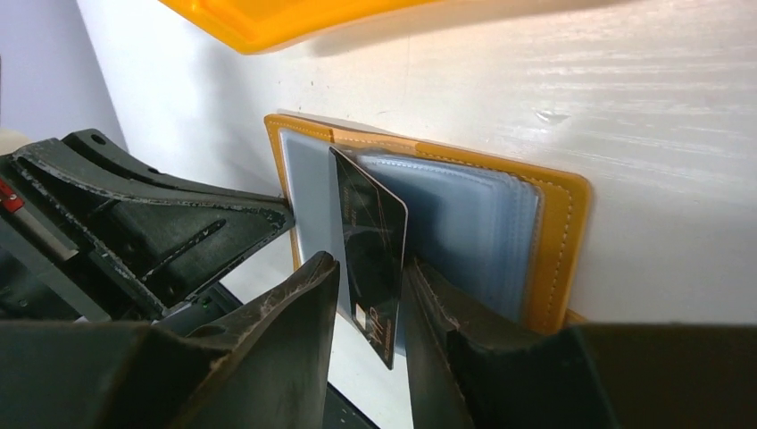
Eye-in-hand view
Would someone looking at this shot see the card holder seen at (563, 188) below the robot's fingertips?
no
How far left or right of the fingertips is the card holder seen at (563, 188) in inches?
right: 2.1
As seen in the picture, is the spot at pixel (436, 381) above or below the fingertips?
below
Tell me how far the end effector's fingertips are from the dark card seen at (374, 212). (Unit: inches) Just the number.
0.7
